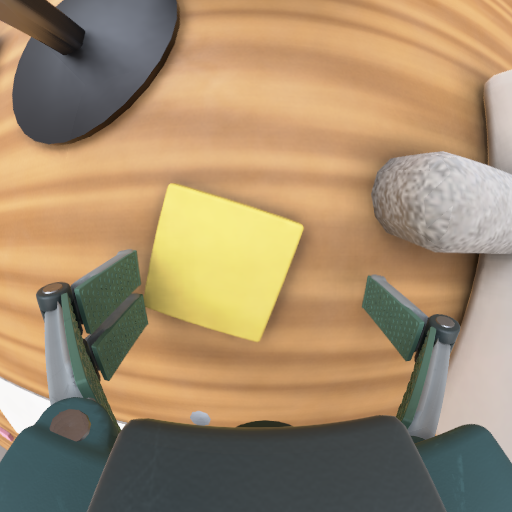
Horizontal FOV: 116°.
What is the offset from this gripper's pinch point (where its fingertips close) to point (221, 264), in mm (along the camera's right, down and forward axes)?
(-23, -19, 3)

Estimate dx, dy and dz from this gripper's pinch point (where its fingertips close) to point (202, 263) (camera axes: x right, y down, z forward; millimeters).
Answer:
(-37, -20, 3)

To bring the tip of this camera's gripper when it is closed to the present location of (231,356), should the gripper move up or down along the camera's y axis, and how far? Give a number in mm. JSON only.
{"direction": "down", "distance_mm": 66}

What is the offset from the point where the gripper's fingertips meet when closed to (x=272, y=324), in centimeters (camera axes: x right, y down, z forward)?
(1.5, 3.2, 3.3)

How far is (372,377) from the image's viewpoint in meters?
0.228

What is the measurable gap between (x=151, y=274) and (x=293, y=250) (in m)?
0.106

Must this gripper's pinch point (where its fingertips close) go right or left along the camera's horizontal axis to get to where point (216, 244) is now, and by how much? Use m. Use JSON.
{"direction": "left", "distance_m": 0.026}

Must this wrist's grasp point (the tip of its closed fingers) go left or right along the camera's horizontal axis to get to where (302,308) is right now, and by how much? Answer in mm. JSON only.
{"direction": "right", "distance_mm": 40}

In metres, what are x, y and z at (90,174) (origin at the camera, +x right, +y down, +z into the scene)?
(-0.138, -0.068, 0.172)

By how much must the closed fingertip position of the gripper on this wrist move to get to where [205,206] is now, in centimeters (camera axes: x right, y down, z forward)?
(-3.3, -5.9, -0.7)

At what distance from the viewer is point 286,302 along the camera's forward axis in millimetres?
202

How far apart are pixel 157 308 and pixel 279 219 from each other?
0.116m

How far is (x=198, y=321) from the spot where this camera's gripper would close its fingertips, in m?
0.053

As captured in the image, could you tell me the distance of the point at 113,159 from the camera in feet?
0.556

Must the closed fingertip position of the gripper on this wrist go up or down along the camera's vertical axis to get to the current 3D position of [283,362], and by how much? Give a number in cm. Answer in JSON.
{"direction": "down", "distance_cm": 7.3}

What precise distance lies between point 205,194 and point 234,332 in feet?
0.350

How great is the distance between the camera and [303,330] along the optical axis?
0.210 m

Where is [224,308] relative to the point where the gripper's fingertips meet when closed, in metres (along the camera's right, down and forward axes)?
(-0.022, 0.014, 0.013)

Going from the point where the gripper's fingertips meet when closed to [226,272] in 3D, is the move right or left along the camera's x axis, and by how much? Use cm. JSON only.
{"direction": "left", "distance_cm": 1.9}

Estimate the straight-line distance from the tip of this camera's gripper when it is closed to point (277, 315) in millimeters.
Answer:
44
